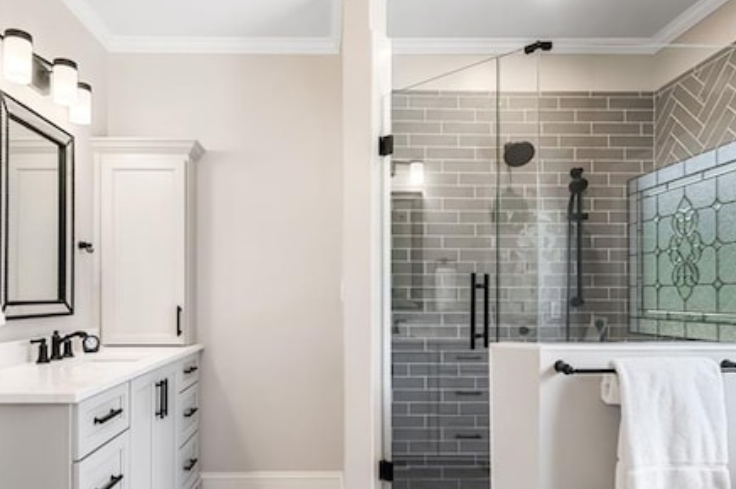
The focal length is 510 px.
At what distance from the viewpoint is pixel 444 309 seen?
7.67 feet

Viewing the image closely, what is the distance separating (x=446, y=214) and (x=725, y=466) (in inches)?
54.2

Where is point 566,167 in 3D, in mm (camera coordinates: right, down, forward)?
(794, -302, 2144)

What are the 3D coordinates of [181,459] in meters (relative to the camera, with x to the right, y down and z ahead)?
(-0.96, 1.11, 2.50)

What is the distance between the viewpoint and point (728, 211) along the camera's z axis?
209cm

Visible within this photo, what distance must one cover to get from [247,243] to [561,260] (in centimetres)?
182

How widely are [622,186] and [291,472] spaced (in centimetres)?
236

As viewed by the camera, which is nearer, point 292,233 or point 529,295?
point 529,295

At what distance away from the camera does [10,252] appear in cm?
207

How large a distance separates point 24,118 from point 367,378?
1913mm

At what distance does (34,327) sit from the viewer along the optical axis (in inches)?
88.5

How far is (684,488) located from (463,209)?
1313 millimetres

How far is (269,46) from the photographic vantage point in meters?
3.18

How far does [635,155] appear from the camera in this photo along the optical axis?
2209 mm

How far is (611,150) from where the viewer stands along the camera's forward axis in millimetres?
2195

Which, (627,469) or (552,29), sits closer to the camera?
(627,469)

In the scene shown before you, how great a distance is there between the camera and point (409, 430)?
2404mm

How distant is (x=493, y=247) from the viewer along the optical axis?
220 cm

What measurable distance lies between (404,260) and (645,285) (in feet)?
3.27

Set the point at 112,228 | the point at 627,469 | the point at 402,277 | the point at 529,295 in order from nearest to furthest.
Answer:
the point at 627,469 → the point at 529,295 → the point at 402,277 → the point at 112,228

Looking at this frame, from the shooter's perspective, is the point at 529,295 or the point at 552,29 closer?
the point at 529,295

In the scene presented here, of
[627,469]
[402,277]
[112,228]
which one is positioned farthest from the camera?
[112,228]

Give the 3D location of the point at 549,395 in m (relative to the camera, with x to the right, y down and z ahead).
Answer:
(0.65, 0.55, 1.85)
